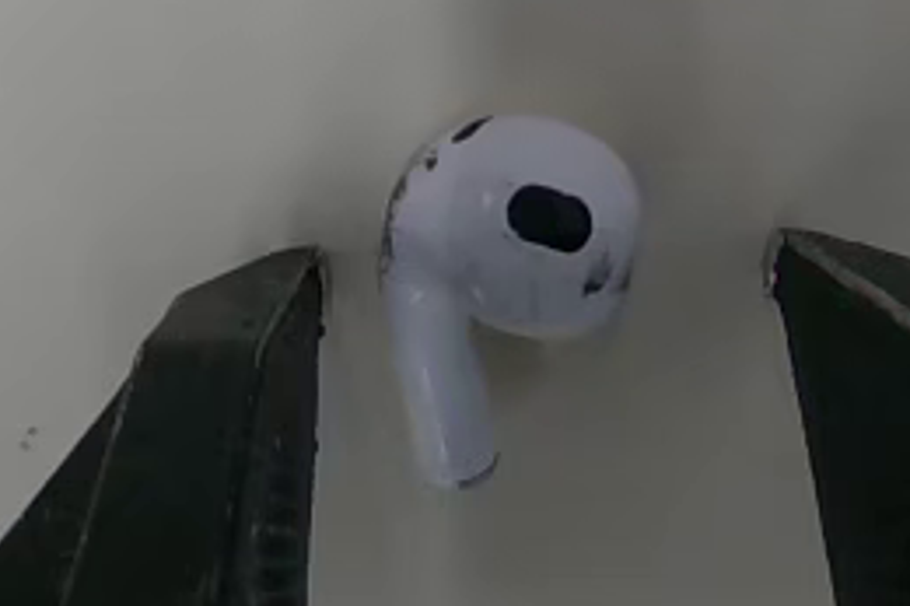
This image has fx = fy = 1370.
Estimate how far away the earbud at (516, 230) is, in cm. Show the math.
Real span: about 2.2 cm
Opposite edges: (402, 376), (591, 136)
Apparent span = sqrt((591 - 402)^2 + (376 - 136)^2) = 305 px
Depth = focal length * real span / apparent span = 1370 * 2.2 / 305 = 9.9 cm
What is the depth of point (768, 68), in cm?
9.6
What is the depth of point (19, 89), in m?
0.095
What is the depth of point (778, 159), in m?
0.098
